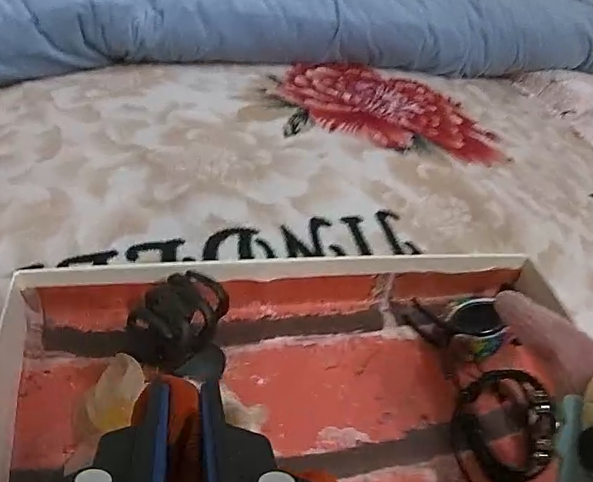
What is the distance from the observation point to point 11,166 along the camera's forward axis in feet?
1.063

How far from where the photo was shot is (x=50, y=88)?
44.7cm

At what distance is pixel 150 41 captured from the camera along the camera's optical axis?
0.494 metres

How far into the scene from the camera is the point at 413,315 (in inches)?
10.79

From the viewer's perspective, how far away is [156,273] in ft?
0.731

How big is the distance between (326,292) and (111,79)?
379 mm

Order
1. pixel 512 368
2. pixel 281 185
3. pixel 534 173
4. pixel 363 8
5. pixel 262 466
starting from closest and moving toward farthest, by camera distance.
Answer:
pixel 262 466 < pixel 512 368 < pixel 281 185 < pixel 534 173 < pixel 363 8

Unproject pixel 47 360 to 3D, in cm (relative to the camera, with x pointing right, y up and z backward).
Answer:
(-12.2, -5.9, -19.7)

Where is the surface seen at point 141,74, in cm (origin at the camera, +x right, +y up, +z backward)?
(-17.4, 20.2, -49.8)

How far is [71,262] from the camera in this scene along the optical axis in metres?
0.254

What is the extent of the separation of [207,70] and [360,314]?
391 millimetres

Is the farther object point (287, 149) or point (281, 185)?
point (287, 149)

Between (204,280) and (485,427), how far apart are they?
0.172 meters

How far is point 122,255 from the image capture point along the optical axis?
0.878ft

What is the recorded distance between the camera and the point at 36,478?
5.95 inches

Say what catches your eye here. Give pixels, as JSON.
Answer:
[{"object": "rainbow band", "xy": [476, 329]}, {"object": "black bracelets", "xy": [505, 425]}]

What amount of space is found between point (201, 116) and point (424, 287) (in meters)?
0.272

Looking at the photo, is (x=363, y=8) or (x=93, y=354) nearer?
(x=93, y=354)
